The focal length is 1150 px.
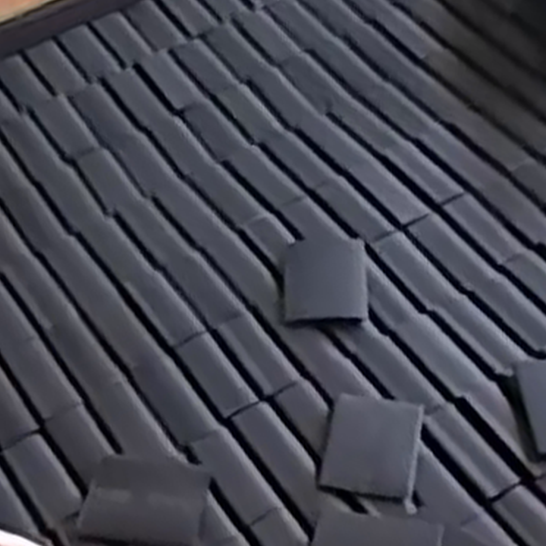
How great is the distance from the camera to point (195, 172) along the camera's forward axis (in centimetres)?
40.8

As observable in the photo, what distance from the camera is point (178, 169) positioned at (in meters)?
0.409

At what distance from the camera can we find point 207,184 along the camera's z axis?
1.329 ft

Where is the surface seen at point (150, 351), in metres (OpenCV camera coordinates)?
(-0.038, 0.025, 0.358)

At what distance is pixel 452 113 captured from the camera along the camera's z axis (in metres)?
0.424

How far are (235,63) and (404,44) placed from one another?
65 mm

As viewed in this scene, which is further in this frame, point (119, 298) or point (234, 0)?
point (234, 0)

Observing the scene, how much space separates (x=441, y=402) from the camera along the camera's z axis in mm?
337

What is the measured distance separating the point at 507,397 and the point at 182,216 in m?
0.128

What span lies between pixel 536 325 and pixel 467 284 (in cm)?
2.7

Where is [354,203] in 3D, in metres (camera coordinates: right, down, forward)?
(0.028, -0.024, 0.393)

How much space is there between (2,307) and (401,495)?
145 mm

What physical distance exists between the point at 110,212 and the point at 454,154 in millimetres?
122

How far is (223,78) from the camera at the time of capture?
0.439 m

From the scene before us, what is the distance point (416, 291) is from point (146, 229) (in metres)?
0.095

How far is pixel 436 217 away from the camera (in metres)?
0.387

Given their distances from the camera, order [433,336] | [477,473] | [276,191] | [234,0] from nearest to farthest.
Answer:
[477,473]
[433,336]
[276,191]
[234,0]

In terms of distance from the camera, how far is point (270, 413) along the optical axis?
337 mm

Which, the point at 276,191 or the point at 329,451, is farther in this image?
the point at 276,191

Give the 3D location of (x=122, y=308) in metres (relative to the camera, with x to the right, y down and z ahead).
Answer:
(-0.049, 0.012, 0.370)

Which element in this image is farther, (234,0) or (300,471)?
(234,0)

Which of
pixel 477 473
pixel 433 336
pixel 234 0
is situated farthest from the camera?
pixel 234 0

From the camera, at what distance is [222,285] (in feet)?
1.225
